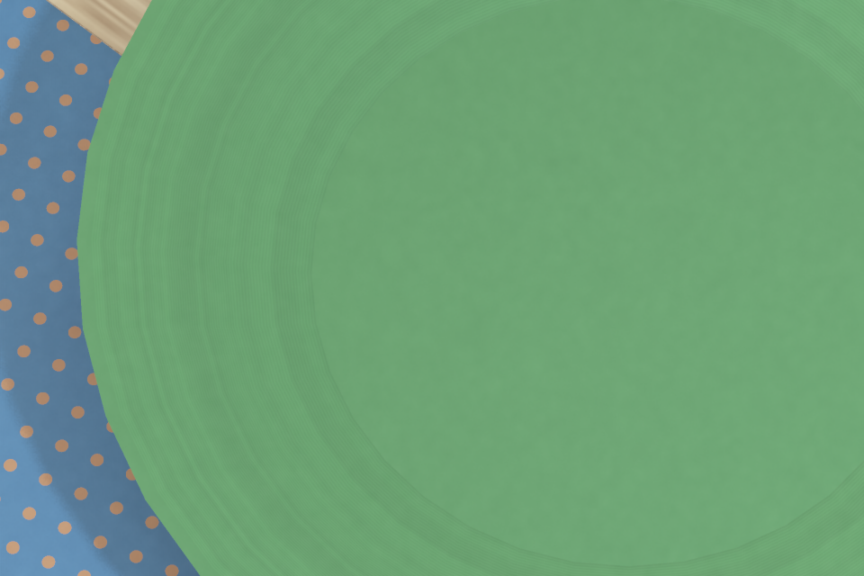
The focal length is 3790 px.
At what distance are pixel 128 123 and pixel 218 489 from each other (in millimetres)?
85

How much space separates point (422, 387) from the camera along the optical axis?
81.6cm

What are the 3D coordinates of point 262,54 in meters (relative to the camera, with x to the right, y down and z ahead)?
(-0.037, -0.051, 0.835)

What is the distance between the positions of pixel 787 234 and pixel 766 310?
0.061 feet

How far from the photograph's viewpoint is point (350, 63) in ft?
2.759

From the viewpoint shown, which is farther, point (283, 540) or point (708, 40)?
point (708, 40)

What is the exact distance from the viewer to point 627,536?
804 mm

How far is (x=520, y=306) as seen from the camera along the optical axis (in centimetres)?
82.3

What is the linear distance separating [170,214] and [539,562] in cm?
10.9

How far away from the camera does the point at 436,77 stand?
0.843 metres

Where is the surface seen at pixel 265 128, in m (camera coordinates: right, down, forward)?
(-0.037, -0.035, 0.832)

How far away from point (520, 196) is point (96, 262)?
96 mm

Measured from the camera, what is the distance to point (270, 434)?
0.804 metres

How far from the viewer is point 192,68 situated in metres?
0.828

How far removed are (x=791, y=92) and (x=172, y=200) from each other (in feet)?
0.462

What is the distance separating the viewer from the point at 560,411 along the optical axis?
814 millimetres

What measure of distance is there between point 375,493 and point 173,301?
60 millimetres

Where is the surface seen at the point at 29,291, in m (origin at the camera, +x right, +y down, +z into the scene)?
(-0.088, 0.001, 0.828)

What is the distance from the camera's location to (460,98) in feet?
2.761
